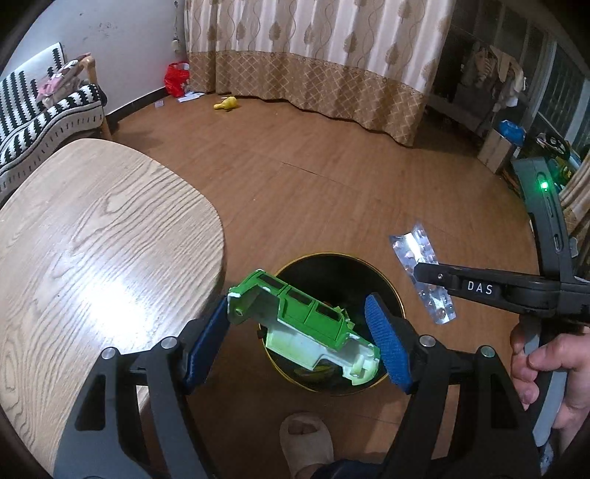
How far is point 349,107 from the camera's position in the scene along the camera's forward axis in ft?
4.332

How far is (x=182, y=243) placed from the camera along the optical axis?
15.4cm

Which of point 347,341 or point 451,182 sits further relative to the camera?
point 451,182

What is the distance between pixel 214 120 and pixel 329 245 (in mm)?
1103

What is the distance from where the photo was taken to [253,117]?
50.46 inches

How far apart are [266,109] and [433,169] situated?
1.177 metres

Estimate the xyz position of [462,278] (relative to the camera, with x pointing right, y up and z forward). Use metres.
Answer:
(0.108, -0.026, 0.117)

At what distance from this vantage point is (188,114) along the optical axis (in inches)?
50.06

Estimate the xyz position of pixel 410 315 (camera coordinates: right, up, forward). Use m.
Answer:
(0.344, -0.232, 0.595)

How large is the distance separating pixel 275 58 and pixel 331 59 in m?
0.406

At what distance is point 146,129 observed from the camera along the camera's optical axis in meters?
1.137

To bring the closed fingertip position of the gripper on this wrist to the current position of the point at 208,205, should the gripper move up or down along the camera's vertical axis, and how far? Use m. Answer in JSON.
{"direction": "up", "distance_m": 0.063}

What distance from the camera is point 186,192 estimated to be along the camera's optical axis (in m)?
0.188

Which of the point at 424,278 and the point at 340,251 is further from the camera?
the point at 340,251

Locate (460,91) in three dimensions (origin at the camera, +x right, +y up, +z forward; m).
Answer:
(1.868, 1.672, 1.649)

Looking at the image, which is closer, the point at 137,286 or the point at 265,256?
the point at 137,286

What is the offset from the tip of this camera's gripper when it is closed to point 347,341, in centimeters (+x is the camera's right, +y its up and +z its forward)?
(2.4, -1.3, -3.6)

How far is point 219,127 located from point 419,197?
45.24 inches

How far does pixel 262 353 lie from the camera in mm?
495

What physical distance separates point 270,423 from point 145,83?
232.9cm

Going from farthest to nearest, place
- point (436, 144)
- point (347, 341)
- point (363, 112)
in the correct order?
point (436, 144) → point (363, 112) → point (347, 341)

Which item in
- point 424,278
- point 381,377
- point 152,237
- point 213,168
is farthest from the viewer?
point 213,168

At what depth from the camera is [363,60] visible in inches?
41.04

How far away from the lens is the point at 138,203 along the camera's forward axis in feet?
0.567

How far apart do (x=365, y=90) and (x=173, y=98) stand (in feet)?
5.187

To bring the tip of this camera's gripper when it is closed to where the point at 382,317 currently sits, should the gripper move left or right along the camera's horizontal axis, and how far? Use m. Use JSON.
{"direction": "right", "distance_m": 0.039}

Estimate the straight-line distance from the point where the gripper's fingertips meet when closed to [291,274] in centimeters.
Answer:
25.8
